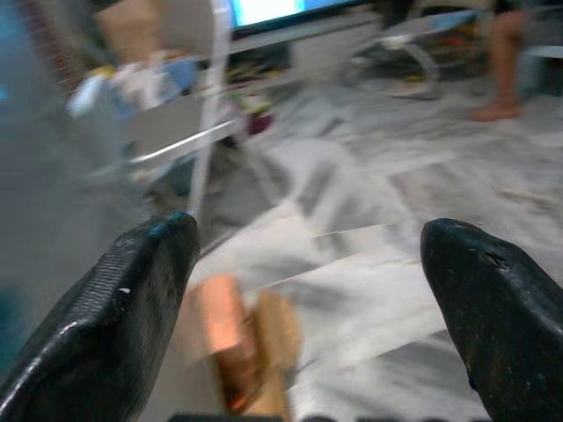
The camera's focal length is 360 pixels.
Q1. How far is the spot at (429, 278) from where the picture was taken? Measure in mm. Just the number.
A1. 99

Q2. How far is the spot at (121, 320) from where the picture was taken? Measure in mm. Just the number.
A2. 60

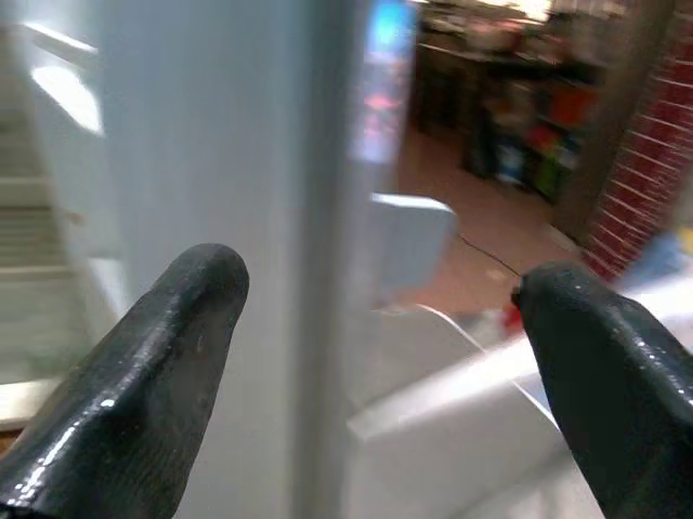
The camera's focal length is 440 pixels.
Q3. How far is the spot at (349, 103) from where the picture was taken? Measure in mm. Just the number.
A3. 161

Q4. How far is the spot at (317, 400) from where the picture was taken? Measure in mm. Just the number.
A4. 234

